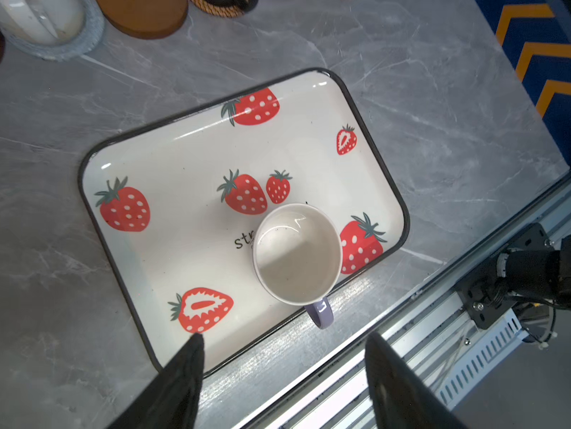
depth reading for the lavender mug at (298, 252): 30 centimeters
the tray at (159, 159) / the lavender mug at (298, 252) distance: 20 centimeters
the surface at (374, 282) depth value: 33 centimeters
farthest of the tray at (159, 159) and the surface at (383, 149): The surface at (383, 149)
